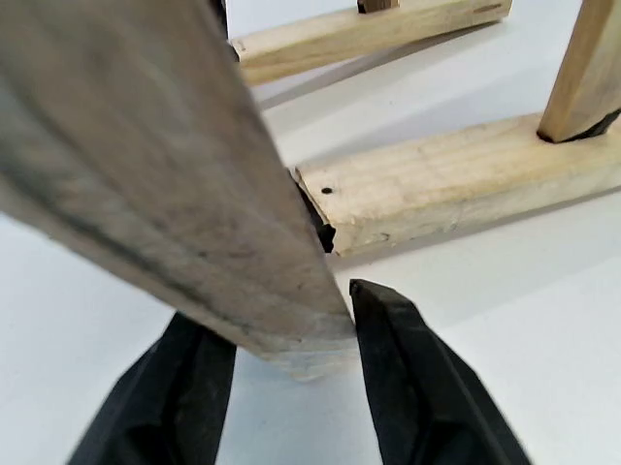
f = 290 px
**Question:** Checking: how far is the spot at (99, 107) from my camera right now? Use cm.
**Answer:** 5.2 cm

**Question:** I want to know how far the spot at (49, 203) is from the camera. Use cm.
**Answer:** 5.8 cm

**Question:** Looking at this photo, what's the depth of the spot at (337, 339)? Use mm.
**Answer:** 85 mm

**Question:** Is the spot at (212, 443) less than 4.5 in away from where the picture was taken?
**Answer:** Yes

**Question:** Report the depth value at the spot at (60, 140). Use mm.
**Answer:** 53 mm

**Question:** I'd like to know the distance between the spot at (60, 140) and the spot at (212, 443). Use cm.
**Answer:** 7.0 cm

